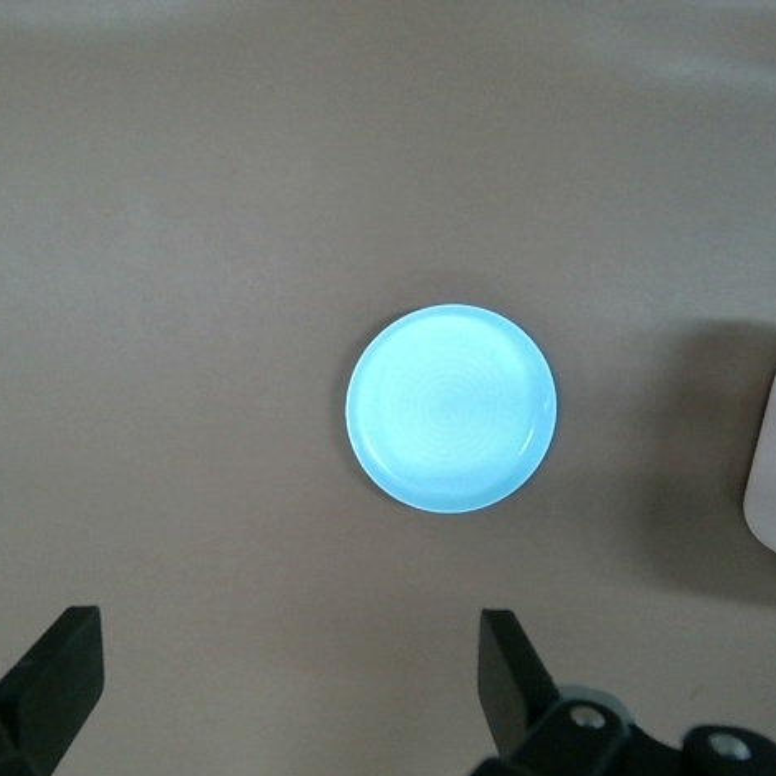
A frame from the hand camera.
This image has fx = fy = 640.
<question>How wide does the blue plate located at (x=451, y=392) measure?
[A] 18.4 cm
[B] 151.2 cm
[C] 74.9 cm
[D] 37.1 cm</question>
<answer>[A]</answer>
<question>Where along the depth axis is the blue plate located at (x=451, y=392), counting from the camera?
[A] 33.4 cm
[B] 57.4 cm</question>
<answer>[B]</answer>
